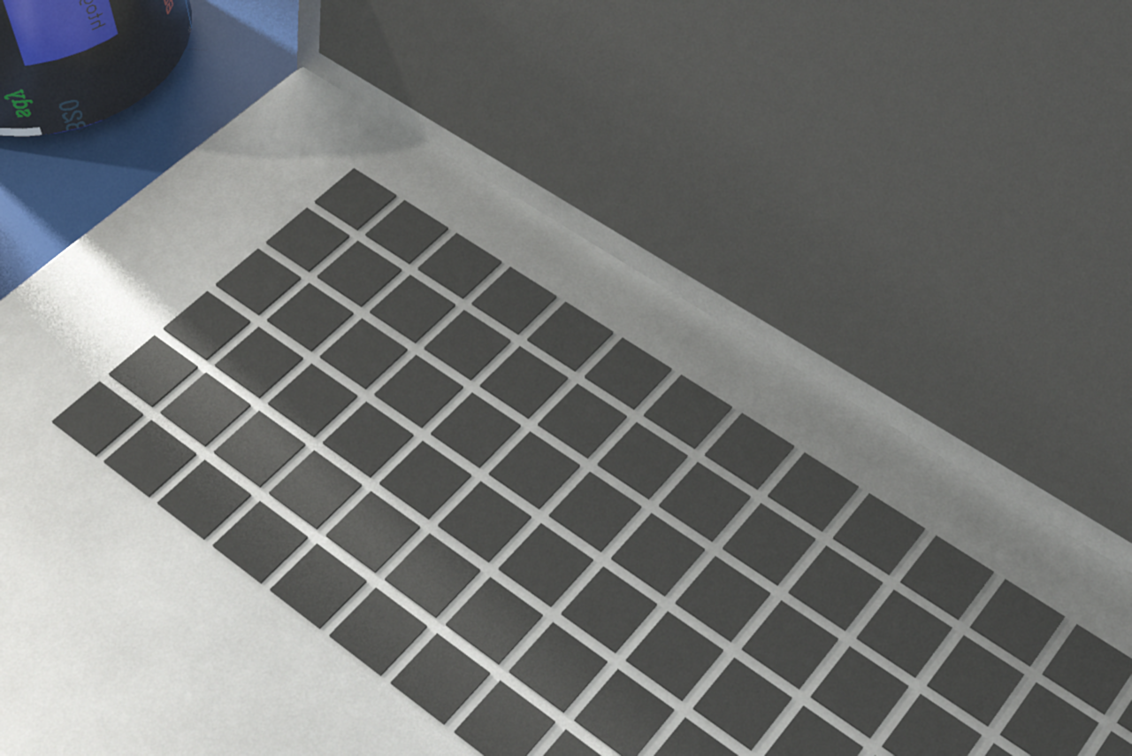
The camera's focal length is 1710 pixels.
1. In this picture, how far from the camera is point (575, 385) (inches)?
17.2
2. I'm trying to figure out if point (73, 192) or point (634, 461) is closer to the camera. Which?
point (634, 461)
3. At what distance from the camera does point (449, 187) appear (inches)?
18.8
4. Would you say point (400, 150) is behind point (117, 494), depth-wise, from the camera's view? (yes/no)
Yes.
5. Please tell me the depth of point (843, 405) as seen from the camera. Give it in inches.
17.1
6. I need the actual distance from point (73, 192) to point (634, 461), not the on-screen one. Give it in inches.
7.4
